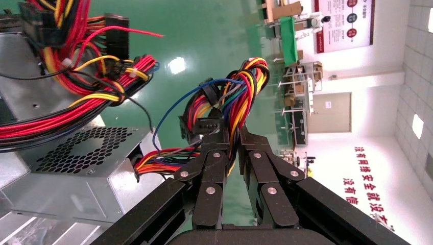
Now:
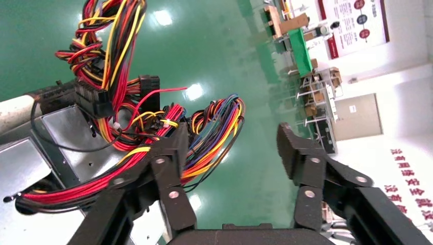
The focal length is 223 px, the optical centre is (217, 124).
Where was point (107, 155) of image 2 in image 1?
[58, 100]
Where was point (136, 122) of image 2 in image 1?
[95, 65]
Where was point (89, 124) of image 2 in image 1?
[37, 60]
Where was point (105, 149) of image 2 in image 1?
[56, 92]
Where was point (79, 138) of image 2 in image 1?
[19, 70]
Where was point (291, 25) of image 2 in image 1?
[284, 11]
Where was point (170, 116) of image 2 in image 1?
[139, 66]
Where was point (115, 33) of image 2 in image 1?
out of view
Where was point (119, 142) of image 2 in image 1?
[70, 82]
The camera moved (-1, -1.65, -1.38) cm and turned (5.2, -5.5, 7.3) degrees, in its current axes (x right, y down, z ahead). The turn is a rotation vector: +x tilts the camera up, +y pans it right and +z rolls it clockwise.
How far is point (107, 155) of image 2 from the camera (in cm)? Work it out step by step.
Match in image 1: (58, 100)
Lens distortion: small
Corrected for the turn = (58, 100) rotated by (-5.2, 5.5, -7.3) degrees = (88, 139)
Shift in x = 88 − 107 = -19 px
Pixels from centre = 88 − 217 = -129 px
Depth = (focal length × move right − pixels from centre × move ahead) / shift = (223 × (-1) − (-129) × (-1.38)) / (-19) = (-223 − 178.02) / (-19) = -401.02 / (-19) = 21.1 cm
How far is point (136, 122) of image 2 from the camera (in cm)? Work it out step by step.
Match in image 1: (95, 65)
Lens distortion: small
Corrected for the turn = (95, 65) rotated by (-5.2, 5.5, -7.3) degrees = (118, 102)
Shift in y = 102 − 122 = -20 px
Pixels from centre = 102 − 124 = -22 px
Depth = (focal length × move down − pixels from centre × move ahead) / shift = (223 × (-1.65) − (-22) × (-1.38)) / (-20) = (-367.95 − 30.36) / (-20) = -398.31 / (-20) = 19.9 cm
